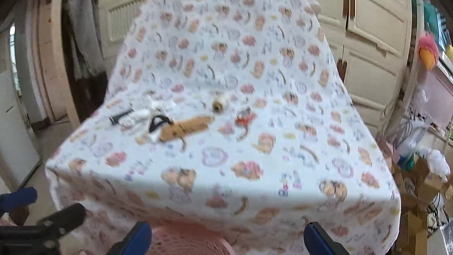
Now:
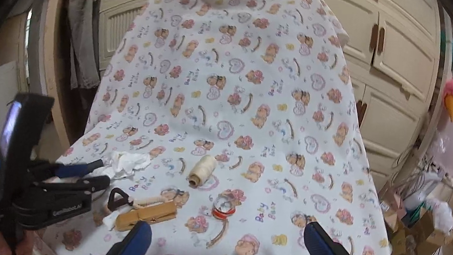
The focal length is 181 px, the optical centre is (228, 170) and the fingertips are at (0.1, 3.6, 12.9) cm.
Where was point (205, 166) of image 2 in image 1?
[224, 98]
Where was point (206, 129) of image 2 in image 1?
[215, 83]
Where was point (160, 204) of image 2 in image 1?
[195, 118]
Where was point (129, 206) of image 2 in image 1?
[170, 124]
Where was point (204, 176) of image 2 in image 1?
[224, 104]
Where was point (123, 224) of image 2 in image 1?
[168, 132]
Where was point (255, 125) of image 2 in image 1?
[254, 76]
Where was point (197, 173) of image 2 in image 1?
[219, 101]
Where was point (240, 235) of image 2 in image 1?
[260, 133]
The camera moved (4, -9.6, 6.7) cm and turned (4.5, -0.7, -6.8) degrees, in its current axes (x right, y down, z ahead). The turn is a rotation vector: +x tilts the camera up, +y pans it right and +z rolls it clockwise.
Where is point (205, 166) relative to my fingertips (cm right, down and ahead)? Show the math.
Same point in image 1: (224, 98)
Lens distortion: too large to triangulate
Depth ≈ 24.0 cm
Right of the camera = (x - centre x) · depth / focal length = (205 - 228) · 24.0 / 181 = -3.0 cm
Down from the camera = (y - centre y) · depth / focal length = (166 - 170) · 24.0 / 181 = -0.5 cm
Offset = (right, down, depth) - fingertips = (-3.0, -0.5, 24.0) - (0.1, 3.6, 12.9) = (-3.1, -4.1, 11.1) cm
Between the fingers? no
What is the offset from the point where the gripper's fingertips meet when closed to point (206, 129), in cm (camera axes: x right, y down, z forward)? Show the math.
Same point in image 1: (215, 83)
Lens distortion: too large to triangulate
Depth ≈ 32.8 cm
Right of the camera ≈ -4.1 cm
Down from the camera ≈ -7.6 cm
Offset = (right, down, depth) - fingertips = (-4.1, -7.6, 32.8) - (0.1, 3.6, 12.9) = (-4.2, -11.2, 19.9) cm
Between the fingers? no
